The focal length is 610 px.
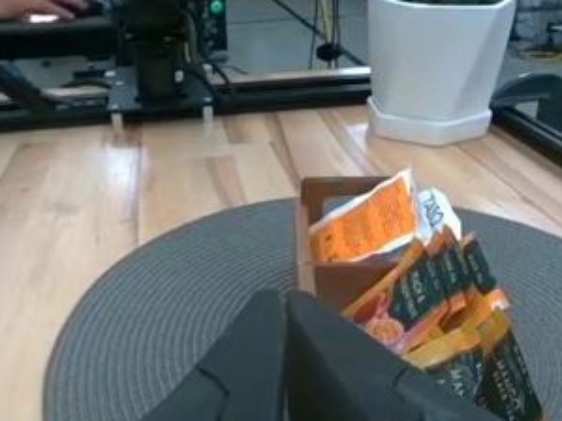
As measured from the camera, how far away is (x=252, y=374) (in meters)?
0.07

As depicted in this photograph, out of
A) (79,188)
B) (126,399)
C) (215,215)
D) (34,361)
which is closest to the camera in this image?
(126,399)

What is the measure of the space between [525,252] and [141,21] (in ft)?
1.50

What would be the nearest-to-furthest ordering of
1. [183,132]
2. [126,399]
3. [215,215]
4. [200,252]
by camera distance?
[126,399], [200,252], [215,215], [183,132]

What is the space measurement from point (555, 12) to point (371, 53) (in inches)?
197.36

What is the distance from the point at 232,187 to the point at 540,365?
0.30m

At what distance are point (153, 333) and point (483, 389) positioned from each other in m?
0.18

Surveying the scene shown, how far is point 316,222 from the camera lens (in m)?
0.40

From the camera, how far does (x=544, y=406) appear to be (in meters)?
0.31

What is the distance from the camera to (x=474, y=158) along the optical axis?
0.60 metres

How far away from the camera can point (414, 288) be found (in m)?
0.29

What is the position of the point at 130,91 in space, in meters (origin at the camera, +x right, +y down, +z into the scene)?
(-0.186, -0.146, 0.735)

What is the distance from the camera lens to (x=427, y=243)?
0.31 m

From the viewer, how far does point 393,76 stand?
62.5 cm

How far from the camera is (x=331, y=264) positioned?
340 mm

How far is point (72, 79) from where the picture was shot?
902 mm

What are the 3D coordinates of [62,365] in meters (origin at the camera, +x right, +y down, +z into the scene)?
(-0.122, 0.087, 0.330)

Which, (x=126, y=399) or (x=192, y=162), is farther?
(x=192, y=162)

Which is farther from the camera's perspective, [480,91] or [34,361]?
[480,91]

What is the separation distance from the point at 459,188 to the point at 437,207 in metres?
0.22

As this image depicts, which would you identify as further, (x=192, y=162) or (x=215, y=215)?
(x=192, y=162)

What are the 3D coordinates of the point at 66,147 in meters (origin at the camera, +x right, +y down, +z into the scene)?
(-0.234, -0.068, 0.644)
